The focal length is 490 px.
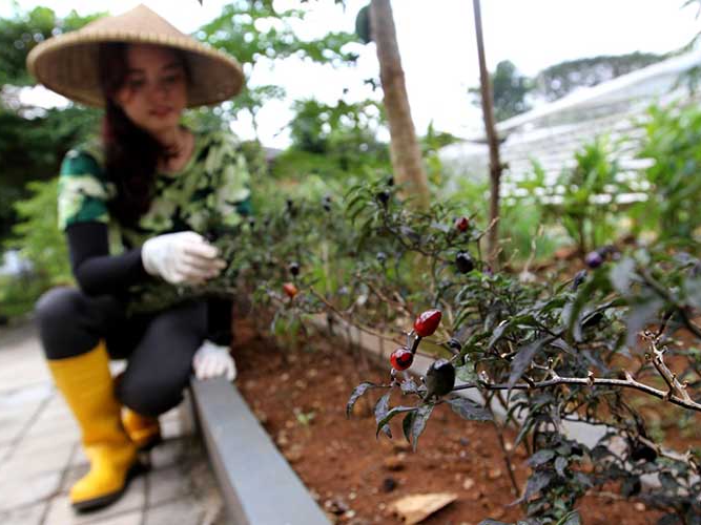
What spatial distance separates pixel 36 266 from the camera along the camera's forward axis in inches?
308

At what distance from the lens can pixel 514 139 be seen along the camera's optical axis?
4.60 m

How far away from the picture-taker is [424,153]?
2.01 meters

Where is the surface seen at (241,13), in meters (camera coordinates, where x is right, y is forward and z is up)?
(-0.46, 2.11, 1.06)

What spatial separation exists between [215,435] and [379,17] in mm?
1226

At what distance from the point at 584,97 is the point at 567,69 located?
171cm

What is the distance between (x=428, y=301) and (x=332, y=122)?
98cm

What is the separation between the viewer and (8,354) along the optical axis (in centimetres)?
535

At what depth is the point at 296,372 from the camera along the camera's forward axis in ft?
6.78

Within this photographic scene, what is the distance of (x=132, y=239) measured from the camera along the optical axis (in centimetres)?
215

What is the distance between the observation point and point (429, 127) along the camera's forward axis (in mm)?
1841

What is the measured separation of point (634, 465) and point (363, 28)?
3.81ft

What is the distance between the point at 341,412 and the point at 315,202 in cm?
71

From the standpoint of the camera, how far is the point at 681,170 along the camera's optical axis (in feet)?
7.09

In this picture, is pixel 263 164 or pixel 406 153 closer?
pixel 406 153

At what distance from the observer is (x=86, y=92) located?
2156 millimetres

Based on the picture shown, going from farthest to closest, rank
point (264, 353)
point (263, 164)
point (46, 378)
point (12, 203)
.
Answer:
point (12, 203) > point (46, 378) > point (263, 164) > point (264, 353)

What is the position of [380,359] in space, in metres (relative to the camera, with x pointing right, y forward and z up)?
(0.11, 1.77, -0.35)

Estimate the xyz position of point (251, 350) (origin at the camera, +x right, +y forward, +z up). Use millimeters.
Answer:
(-490, 2483, -438)

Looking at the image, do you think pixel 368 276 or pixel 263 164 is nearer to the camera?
pixel 368 276

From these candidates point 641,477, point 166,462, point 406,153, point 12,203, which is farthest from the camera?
point 12,203

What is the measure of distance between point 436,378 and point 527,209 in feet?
7.56

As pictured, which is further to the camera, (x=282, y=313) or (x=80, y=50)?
(x=80, y=50)
